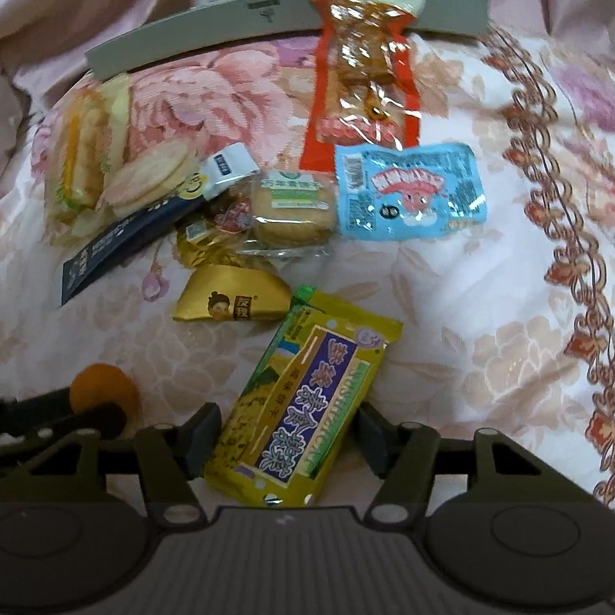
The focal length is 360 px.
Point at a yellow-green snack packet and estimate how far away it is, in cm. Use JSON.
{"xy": [300, 404], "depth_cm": 14.4}
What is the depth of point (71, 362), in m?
0.198
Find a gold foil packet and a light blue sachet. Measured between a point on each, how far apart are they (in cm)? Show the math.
Gold foil packet: pixel (231, 302), depth ≈ 18.3 cm
Light blue sachet: pixel (410, 189), depth ≈ 18.6 cm
Offset across the image ≈ 12.0 cm
Depth offset = 18.6 - 18.3 = 0.3 cm
Straight-line distance = √(offset across the image² + depth offset²) = √(12.0² + 0.3²) = 12.0 cm
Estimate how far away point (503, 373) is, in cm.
14.8
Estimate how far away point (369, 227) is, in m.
0.192
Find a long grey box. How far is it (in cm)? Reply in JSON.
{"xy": [187, 39], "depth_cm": 21.2}
